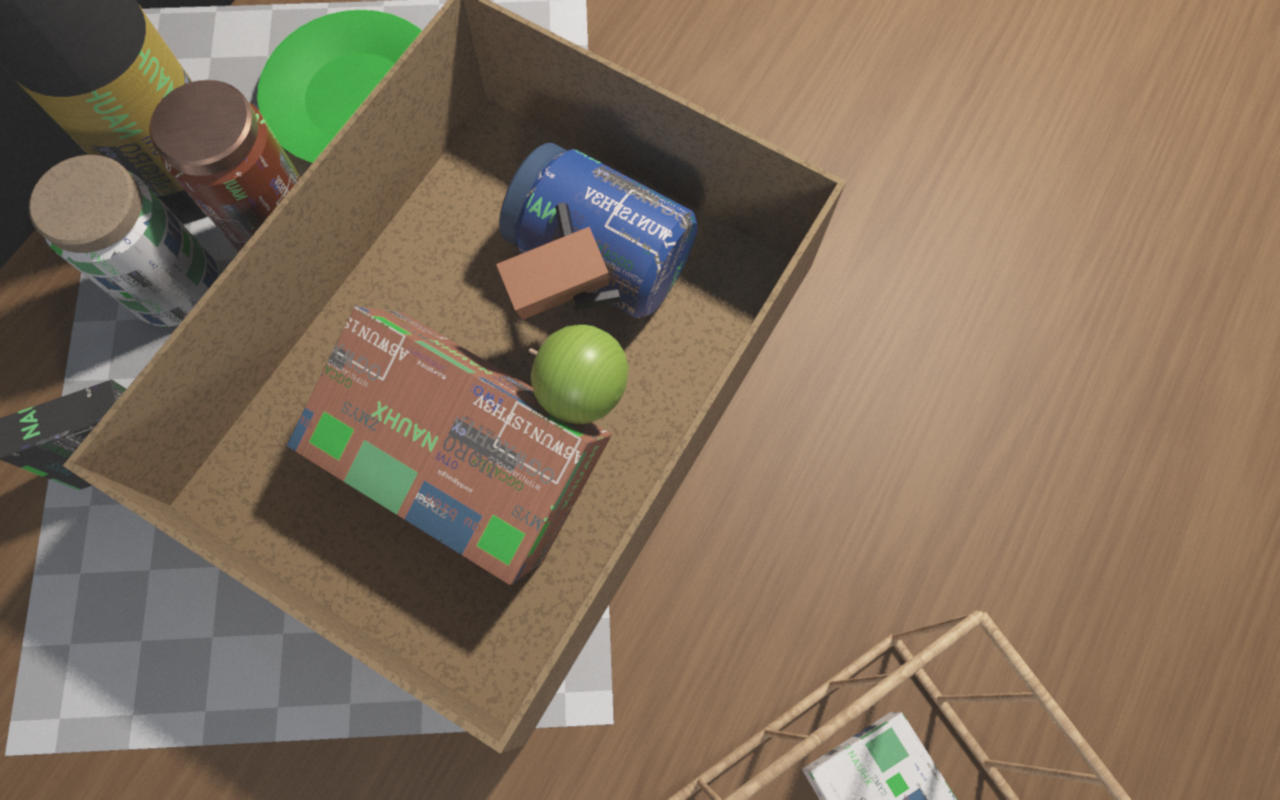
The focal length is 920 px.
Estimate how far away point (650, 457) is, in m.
0.65
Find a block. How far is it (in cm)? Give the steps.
Location: (554, 273)
Endpoints: (508, 292), (600, 255)
Size in the image = sqrt((600 - 508)**2 + (292 - 255)**2) = 99 px
Actual size ~ 6.2 cm
Depth = focal length * actual size / size in the image = 920 * 6.2 / 99 = 57.6 cm
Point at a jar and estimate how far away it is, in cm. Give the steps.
Location: (122, 238)
Endpoints: (89, 277), (155, 195)
Size in the image = sqrt((155 - 89)**2 + (277 - 195)**2) = 105 px
Actual size ~ 6.8 cm
Depth = focal length * actual size / size in the image = 920 * 6.8 / 105 = 59.6 cm
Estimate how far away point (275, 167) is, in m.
0.60
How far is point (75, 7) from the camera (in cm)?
51.8
